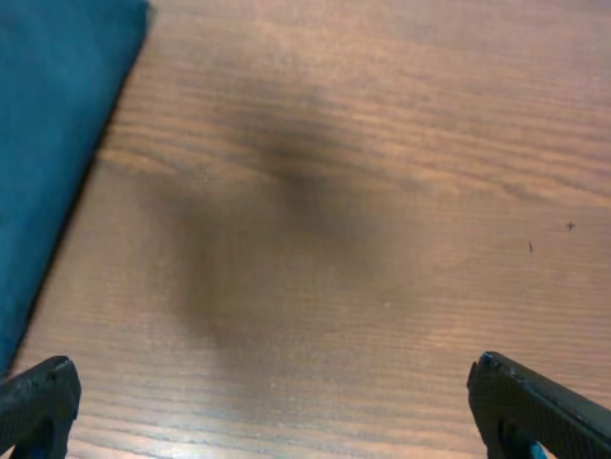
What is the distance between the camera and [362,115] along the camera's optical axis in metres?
0.320

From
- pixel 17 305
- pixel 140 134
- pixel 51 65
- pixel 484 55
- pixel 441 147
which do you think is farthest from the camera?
pixel 484 55

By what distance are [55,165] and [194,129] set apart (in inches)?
3.80

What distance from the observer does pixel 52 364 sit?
0.275ft

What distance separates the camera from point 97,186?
273 millimetres

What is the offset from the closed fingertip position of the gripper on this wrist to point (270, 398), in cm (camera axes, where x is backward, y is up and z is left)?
(-15.4, -6.8, 1.4)

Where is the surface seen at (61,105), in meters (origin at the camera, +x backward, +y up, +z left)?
(-0.247, 0.078, 0.153)

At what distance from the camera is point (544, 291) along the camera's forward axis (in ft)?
0.973

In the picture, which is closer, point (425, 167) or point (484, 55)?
point (425, 167)

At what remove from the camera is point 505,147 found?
329mm

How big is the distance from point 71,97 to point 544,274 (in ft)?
1.111

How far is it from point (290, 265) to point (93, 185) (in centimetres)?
14.6

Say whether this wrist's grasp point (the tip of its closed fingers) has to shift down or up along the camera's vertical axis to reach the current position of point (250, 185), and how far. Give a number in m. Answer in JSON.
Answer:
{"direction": "up", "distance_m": 0.065}

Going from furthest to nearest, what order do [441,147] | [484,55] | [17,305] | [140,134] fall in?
[484,55] > [441,147] > [140,134] > [17,305]

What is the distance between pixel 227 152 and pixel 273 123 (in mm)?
42

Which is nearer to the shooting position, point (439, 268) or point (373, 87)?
point (439, 268)

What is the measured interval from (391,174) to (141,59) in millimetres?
209

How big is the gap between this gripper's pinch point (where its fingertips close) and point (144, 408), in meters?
0.181

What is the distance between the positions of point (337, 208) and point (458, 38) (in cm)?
19.0

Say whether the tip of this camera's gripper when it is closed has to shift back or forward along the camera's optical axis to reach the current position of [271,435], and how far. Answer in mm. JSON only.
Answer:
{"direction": "forward", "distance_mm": 148}

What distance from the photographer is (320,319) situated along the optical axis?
0.880 feet

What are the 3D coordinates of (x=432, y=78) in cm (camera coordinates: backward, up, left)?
(-33.9, 12.1, -10.1)

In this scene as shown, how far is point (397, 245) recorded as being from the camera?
0.957 feet

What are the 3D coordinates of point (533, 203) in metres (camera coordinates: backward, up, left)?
(-0.317, 0.019, -0.168)

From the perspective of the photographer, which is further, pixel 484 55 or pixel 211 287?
pixel 484 55

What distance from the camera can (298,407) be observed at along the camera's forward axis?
0.250m

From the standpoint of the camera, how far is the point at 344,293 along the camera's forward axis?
27.6 cm
